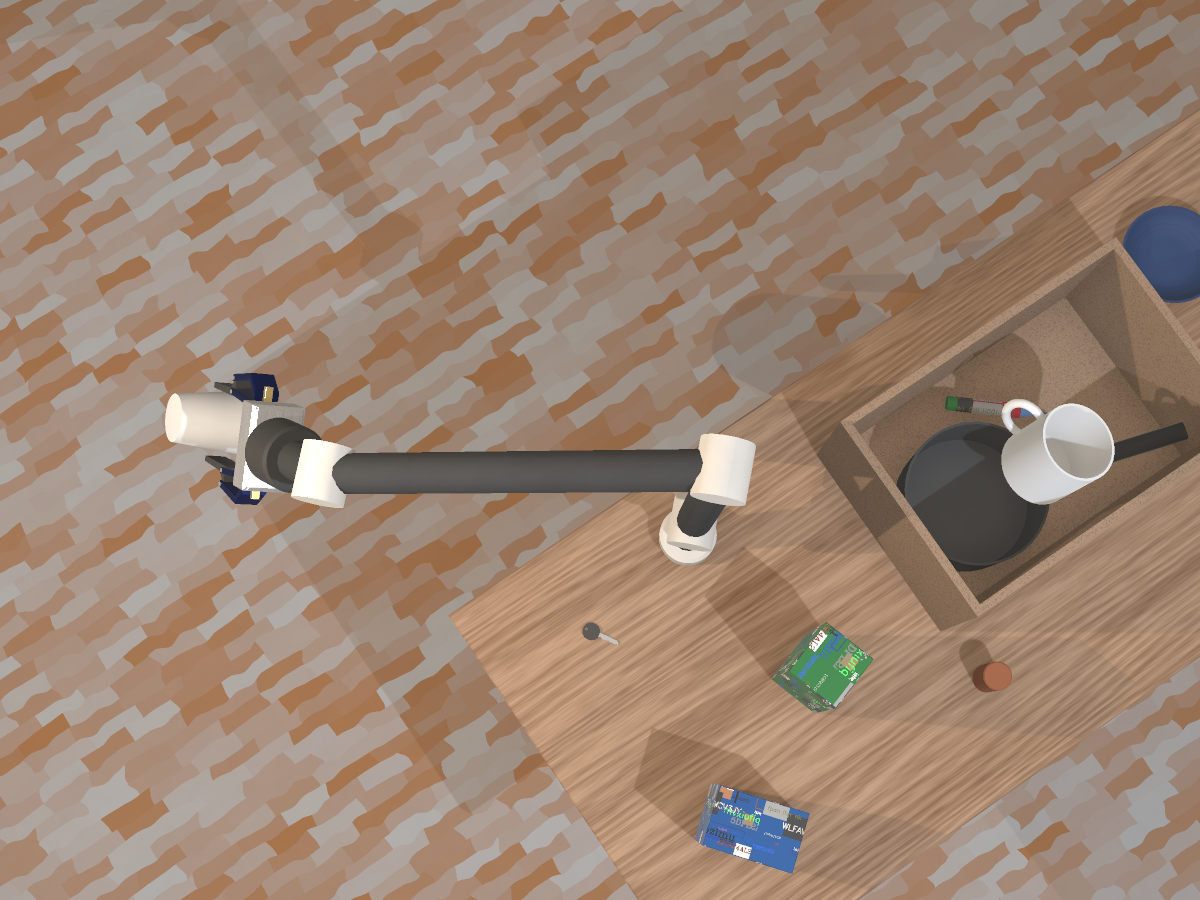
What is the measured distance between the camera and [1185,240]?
2.294 metres

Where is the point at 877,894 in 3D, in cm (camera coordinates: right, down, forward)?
(45.7, 73.2, 302.8)

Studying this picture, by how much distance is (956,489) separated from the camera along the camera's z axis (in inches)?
88.10

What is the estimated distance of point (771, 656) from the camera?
2210 mm

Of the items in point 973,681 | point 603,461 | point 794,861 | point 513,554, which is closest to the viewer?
point 603,461

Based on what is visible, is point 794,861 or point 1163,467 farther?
point 1163,467

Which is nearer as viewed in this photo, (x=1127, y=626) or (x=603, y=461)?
(x=603, y=461)

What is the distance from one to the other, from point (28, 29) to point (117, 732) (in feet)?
4.120

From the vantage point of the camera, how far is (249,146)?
323.9 centimetres

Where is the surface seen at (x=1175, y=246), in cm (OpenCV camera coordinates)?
(71.8, -25.4, 229.3)

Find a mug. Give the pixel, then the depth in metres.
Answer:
[1067,445], 2.135 metres

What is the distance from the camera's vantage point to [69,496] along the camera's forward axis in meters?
3.133

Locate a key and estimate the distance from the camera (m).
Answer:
[596,633], 2.210 m

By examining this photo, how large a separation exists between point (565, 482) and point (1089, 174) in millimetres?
1832

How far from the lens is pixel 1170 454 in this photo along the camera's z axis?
2250 mm

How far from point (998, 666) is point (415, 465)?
2.583 ft

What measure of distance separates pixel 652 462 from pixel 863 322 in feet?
5.112

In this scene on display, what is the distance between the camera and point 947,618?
213.8 cm

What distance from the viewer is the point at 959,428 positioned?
2176 mm
